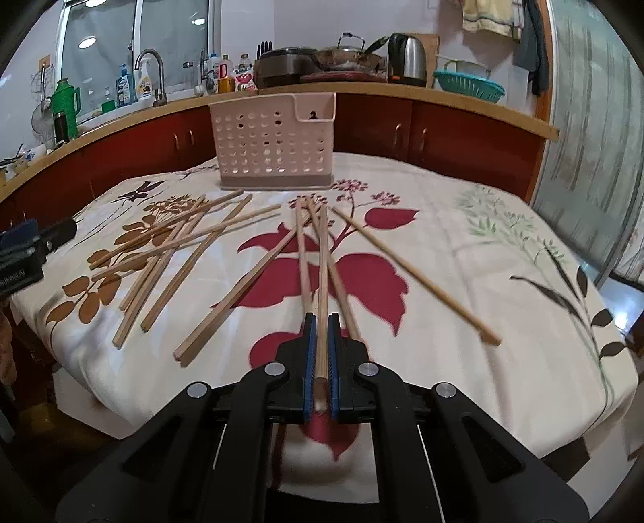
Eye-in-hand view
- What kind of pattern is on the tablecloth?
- Flowers and leaves
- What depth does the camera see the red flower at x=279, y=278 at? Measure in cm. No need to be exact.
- 21cm
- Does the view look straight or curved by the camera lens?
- Curved, like a wide-angle lens
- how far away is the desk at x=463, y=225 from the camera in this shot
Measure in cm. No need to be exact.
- 29cm
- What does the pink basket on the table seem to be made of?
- Plastic
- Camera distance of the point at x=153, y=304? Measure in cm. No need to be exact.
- 18cm
